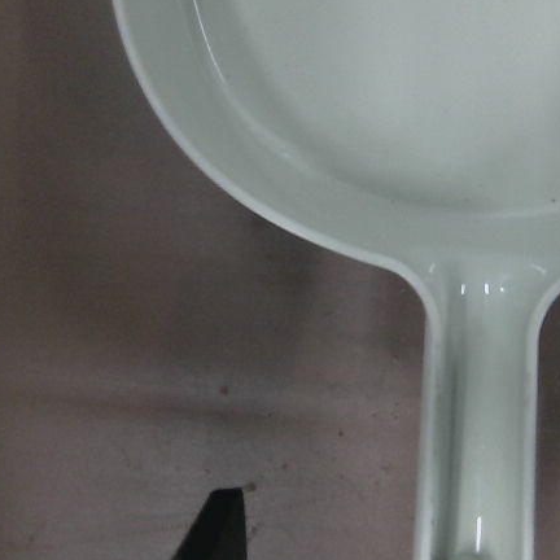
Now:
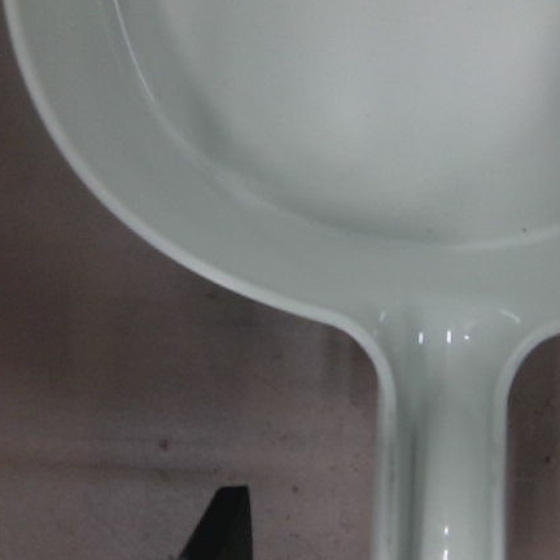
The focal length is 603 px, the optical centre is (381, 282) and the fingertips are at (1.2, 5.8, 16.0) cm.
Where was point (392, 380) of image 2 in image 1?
[439, 324]
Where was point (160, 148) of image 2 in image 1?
[229, 123]
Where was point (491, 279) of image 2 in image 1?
[524, 240]
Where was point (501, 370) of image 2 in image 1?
[531, 317]
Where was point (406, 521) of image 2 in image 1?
[446, 467]
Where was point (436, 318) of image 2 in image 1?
[475, 270]
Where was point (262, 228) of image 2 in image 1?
[317, 195]
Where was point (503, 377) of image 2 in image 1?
[533, 324]
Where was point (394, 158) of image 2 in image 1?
[436, 133]
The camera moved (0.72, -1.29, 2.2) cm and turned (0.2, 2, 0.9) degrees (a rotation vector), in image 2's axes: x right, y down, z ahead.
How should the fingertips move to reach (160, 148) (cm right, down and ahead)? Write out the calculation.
Match in image 1: (229, 123)
Lens distortion: small
Corrected for the turn = (229, 123) rotated by (-0.2, -2, -0.9) degrees = (204, 126)
Disparity in x = 204 - 160 = 44 px
Pixels from centre = 204 - 381 = -177 px
Depth = (focal length * move right - pixels from centre * move ahead) / disparity = (603 * 0.72 - (-177) * 2.2) / 44 = (434.16 - (-389.4)) / 44 = 823.56 / 44 = 18.7 cm
Right of the camera = (x - centre x) * depth / focal length = (160 - 381) * 18.7 / 603 = -6.9 cm
Down from the camera = (y - centre y) * depth / focal length = (148 - 282) * 18.7 / 603 = -4.2 cm
Offset = (right, down, depth) - fingertips = (-6.9, -4.2, 18.7) - (1.2, 5.8, 16.0) = (-8.1, -10.0, 2.7) cm
Would closing now pinch that exact spot? no
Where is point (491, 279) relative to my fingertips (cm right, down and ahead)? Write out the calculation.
Match in image 1: (524, 240)
Lens distortion: small
Corrected for the turn = (524, 240) rotated by (-0.2, -2, -0.9) degrees = (501, 240)
Disparity in y = 240 - 279 = -39 px
Pixels from centre = 240 - 282 = -42 px
Depth = (focal length * move down - pixels from centre * move ahead) / disparity = (603 * (-1.29) - (-42) * 2.2) / (-39) = (-777.87 - (-92.4)) / (-39) = -685.47 / (-39) = 17.6 cm
Right of the camera = (x - centre x) * depth / focal length = (491 - 381) * 17.6 / 603 = 3.2 cm
Down from the camera = (y - centre y) * depth / focal length = (279 - 282) * 17.6 / 603 = -0.1 cm
Offset = (right, down, depth) - fingertips = (3.2, -0.1, 17.6) - (1.2, 5.8, 16.0) = (2.0, -5.9, 1.6) cm
Would closing now pinch that exact spot? no
